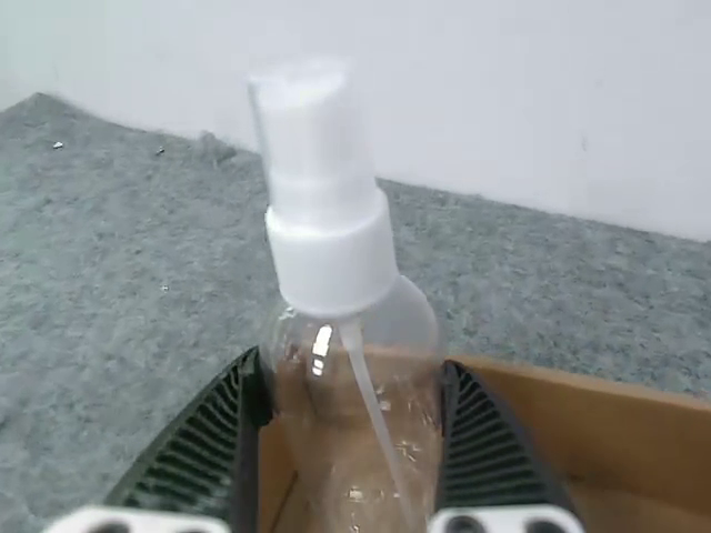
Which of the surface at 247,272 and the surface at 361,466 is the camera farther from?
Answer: surface at 247,272
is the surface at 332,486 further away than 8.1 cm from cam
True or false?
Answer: true
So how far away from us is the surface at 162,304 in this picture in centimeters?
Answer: 32.0
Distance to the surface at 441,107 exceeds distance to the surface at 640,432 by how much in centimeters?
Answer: 18.6
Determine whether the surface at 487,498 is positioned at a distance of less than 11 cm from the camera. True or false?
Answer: true
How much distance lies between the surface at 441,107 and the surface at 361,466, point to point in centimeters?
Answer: 30.5
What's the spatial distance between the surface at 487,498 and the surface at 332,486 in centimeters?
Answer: 5.6
